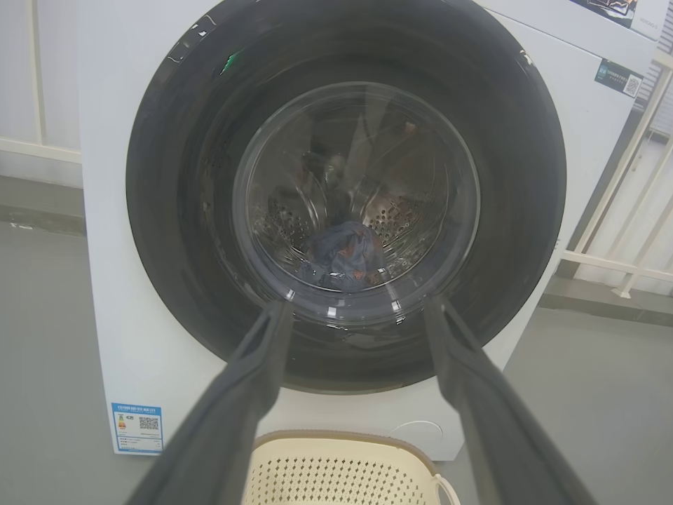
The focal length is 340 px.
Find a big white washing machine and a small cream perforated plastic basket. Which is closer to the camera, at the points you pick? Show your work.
Big white washing machine: at (313, 130), depth ≈ 38.0 cm
Small cream perforated plastic basket: at (313, 467), depth ≈ 49.6 cm
Compare the depths: 38.0 < 49.6
Closer: big white washing machine
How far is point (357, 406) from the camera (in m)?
0.523
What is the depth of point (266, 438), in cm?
45.8
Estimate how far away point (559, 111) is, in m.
0.380
